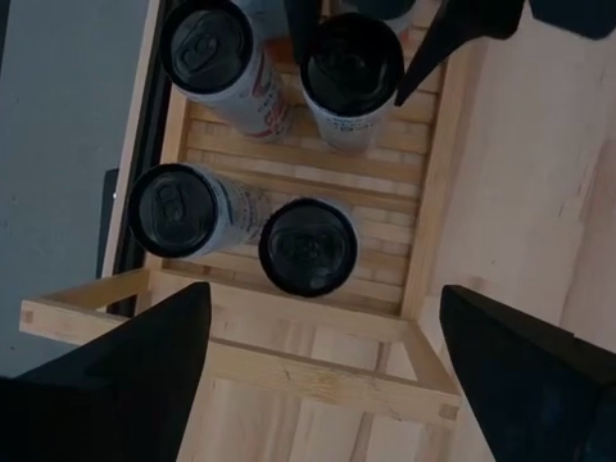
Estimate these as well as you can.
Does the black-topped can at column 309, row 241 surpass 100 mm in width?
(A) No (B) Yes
A
